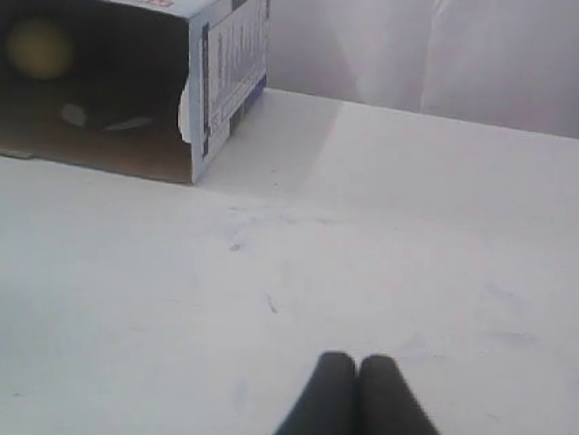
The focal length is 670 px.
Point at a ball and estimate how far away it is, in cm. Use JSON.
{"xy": [40, 48], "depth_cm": 63.5}
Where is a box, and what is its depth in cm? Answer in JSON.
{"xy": [161, 113], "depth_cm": 62.9}
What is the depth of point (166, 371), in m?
0.362
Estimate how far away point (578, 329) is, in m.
0.439
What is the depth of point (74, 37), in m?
0.685
